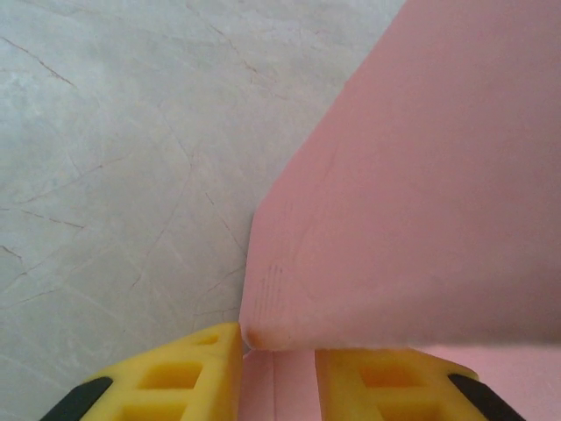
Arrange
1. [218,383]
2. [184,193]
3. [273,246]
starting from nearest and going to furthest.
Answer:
[218,383], [273,246], [184,193]

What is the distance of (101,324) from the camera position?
0.097 meters

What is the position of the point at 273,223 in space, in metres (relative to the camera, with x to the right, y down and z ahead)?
(-0.001, 0.003, 0.096)

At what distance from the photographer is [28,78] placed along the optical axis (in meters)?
0.105

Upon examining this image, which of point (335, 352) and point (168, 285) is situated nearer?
point (335, 352)

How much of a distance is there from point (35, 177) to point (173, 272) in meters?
0.048

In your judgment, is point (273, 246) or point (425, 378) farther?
point (273, 246)

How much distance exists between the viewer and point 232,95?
4.92 inches

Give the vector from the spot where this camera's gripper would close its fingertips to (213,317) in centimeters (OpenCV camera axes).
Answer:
(-2.0, -0.3, 1.3)

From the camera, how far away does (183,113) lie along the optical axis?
0.118m

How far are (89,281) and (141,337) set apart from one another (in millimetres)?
22

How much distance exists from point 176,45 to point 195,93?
20 mm

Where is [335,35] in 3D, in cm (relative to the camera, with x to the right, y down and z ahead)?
(2.6, -7.5, 14.6)

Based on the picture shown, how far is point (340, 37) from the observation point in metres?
0.147

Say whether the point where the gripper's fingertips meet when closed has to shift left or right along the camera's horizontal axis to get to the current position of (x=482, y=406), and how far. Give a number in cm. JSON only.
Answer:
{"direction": "right", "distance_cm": 3.2}

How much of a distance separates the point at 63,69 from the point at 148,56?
0.088 ft

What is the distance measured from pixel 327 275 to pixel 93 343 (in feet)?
0.241

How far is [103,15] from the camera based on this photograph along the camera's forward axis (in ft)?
0.382

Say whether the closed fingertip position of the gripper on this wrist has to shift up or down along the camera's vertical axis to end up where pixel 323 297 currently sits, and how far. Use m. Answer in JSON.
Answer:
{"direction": "up", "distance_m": 0.020}

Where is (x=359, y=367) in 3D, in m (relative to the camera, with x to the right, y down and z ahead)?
(0.017, 0.031, 0.068)

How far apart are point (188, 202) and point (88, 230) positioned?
30 millimetres

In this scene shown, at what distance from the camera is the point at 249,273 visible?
105 millimetres

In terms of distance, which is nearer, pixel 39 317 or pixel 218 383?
pixel 218 383

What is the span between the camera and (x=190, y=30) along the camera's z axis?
12.5 cm

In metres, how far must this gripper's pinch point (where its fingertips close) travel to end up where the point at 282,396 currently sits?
0.029

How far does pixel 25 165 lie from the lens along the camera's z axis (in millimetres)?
99

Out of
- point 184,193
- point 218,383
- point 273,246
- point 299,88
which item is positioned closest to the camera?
point 218,383
